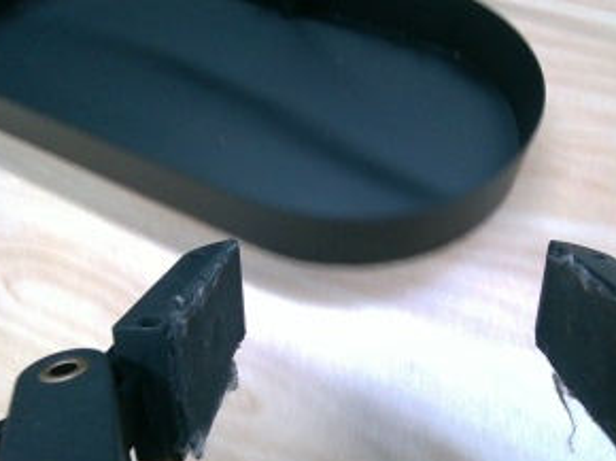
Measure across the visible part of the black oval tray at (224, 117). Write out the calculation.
Physical span: about 22.4 cm
Opposite edges: (11, 131), (532, 131)
Apparent span = 532 - 11 = 521 px
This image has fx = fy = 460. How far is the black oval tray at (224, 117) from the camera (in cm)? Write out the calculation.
Distance from the camera = focal length * physical span / apparent span = 460 * 22.4 / 521 = 19.8 cm
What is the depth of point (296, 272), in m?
0.165
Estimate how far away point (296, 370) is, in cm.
14.5
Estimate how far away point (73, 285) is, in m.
0.163
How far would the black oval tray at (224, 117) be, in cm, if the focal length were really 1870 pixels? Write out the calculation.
Distance from the camera = focal length * physical span / apparent span = 1870 * 22.4 / 521 = 80.4 cm
